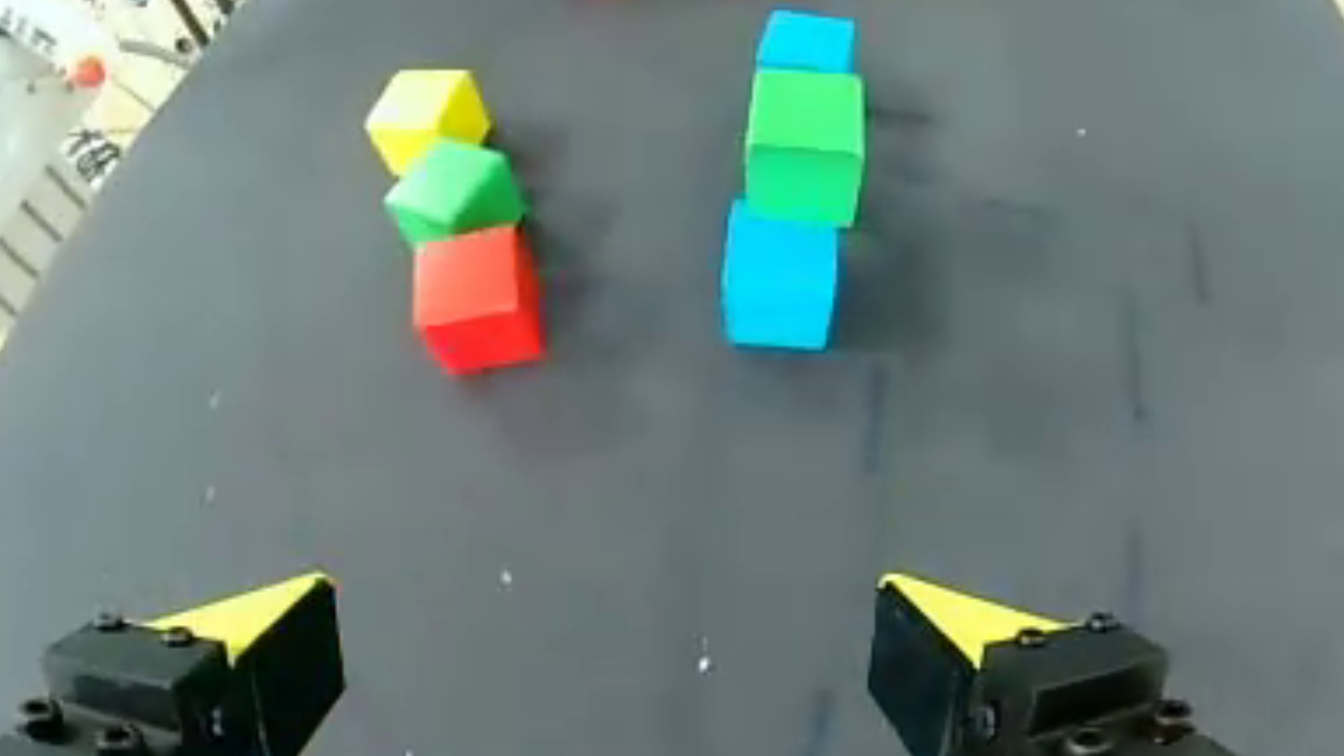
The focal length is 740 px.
Versus the green cube at (806, 117), is the red cube at (474, 281) further right or further left in the image?
Left
The red cube at (474, 281) is the goal: which vertical direction on screen gets the green cube at (806, 117) there?
Down
To get to the red cube at (474, 281) in this view, which way must the blue cube at (785, 267) slide, left or right?
Left
Which way across the photo must the green cube at (806, 117) be dragged so that it reaches the yellow cube at (425, 106)? Answer right or left.
Left
Is the blue cube at (785, 267) too wide to fit between gripper fingers opened all the way to 5.4 centimetres? Reply YES or NO.
NO
Which way does the red cube at (474, 281) have to go in the picture to reach the yellow cube at (425, 106)? Up or down?
Up
To reach the blue cube at (785, 267), which vertical direction in the picture must the yellow cube at (425, 106) travel?
Down
Do you think the green cube at (806, 117) is narrow enough for the gripper fingers if they open to 7 centimetres? Reply YES or NO.
YES
